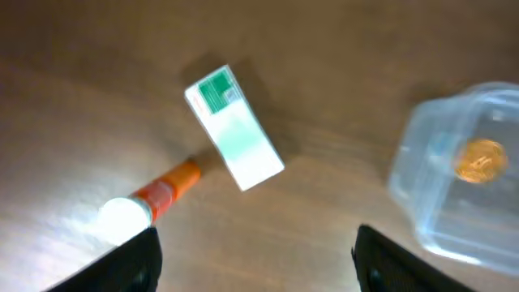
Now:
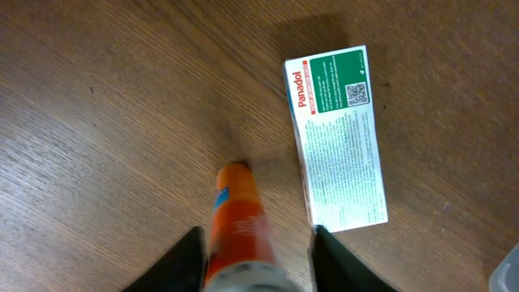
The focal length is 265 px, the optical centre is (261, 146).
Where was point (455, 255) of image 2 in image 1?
[356, 179]
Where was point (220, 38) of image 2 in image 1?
[152, 88]
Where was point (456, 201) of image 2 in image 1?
[340, 141]
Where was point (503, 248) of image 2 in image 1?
[390, 164]
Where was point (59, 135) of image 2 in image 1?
[84, 174]
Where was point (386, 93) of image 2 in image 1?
[263, 86]
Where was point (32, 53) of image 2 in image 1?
[57, 133]
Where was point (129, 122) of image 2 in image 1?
[118, 154]
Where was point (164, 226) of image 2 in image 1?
hidden
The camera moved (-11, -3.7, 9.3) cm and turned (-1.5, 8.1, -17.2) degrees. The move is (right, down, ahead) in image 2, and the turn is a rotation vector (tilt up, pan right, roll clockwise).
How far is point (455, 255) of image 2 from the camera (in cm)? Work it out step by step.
Same point in image 1: (356, 179)
Lens distortion: small
Without the rotation = (356, 179) rotated by (1.5, -8.1, 17.2) degrees = (304, 191)
Disparity in x = 304 - 455 = -151 px
Pixels from centre = 304 - 261 = 43 px
Depth = (focal length × move right - pixels from centre × move ahead) / disparity = (265 × (-11) - 43 × 9.3) / (-151) = (-2915 - 399.9) / (-151) = -3314.9 / (-151) = 22.0 cm
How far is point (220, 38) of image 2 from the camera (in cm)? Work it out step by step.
Same point in image 1: (152, 88)
Lens distortion: small
Without the rotation = (152, 88) rotated by (1.5, -8.1, 17.2) degrees = (130, 39)
Disparity in x = 130 - 220 = -90 px
Pixels from centre = 130 - 261 = -131 px
Depth = (focal length × move right - pixels from centre × move ahead) / disparity = (265 × (-11) - (-131) × 9.3) / (-90) = (-2915 - (-1218.3)) / (-90) = -1696.7 / (-90) = 18.9 cm
